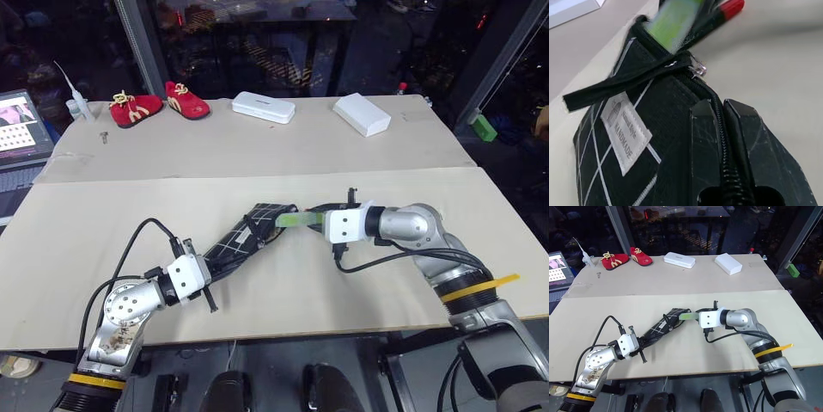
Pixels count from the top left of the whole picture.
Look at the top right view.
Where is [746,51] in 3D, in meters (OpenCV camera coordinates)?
(0.052, -0.046, 0.248)

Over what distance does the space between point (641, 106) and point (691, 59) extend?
34 mm

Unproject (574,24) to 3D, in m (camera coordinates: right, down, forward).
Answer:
(-0.220, -0.154, 0.564)

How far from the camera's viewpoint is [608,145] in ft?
0.518

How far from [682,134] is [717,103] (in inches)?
1.38

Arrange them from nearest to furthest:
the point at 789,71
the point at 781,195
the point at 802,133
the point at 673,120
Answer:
1. the point at 781,195
2. the point at 673,120
3. the point at 802,133
4. the point at 789,71

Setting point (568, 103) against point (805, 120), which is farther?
point (805, 120)

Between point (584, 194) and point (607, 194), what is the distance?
0.092ft

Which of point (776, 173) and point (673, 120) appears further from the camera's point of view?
point (673, 120)

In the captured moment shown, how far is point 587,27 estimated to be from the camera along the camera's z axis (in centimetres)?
51.1

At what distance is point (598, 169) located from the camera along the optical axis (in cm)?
15.8

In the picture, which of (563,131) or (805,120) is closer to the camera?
(805,120)

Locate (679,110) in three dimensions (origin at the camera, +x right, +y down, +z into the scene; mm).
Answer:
(-3, 3, 121)

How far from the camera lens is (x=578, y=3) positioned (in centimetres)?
57.8

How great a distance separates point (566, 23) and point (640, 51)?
1.708 ft

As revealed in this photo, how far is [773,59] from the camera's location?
22.6 centimetres

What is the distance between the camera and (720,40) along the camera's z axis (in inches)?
10.99

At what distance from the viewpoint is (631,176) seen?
0.431ft

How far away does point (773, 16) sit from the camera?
0.895 ft

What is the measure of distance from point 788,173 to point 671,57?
0.086 metres

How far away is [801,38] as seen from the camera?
0.756 feet

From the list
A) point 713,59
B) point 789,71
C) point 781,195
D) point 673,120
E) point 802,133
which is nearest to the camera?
point 781,195

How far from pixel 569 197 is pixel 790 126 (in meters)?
0.160
